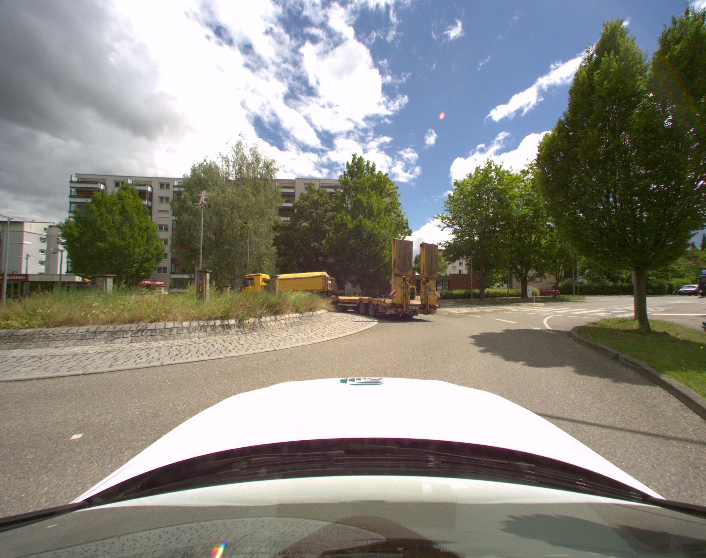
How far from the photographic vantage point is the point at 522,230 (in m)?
31.3

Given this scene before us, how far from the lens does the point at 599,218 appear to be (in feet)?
25.8

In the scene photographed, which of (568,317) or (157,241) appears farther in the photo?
(157,241)

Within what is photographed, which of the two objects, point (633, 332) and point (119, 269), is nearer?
point (633, 332)

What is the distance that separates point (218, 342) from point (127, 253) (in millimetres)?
20771

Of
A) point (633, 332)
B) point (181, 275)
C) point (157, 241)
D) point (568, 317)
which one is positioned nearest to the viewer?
point (633, 332)

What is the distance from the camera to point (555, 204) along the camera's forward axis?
9227mm

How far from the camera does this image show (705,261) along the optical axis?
2274 inches

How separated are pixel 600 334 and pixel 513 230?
26205 mm

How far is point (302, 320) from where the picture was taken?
914 centimetres

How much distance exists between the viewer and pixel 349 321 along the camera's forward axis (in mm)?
10456

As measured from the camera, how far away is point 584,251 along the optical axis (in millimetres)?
8702

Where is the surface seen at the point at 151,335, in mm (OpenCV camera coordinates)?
(-4910, 1352, 6264)

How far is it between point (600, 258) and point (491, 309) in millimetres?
12238

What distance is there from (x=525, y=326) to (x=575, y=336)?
289 cm

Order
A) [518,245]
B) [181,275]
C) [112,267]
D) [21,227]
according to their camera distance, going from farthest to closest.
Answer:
1. [21,227]
2. [181,275]
3. [518,245]
4. [112,267]

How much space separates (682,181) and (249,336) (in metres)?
13.1

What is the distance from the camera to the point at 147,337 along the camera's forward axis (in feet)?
20.5

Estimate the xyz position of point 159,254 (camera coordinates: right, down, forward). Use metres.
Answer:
(-17.31, -1.99, 23.00)

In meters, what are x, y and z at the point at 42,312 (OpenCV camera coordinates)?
(-8.12, 0.89, 6.81)

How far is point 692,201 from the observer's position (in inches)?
280

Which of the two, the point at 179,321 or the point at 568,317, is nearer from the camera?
the point at 179,321

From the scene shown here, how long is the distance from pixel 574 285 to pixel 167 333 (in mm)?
60568
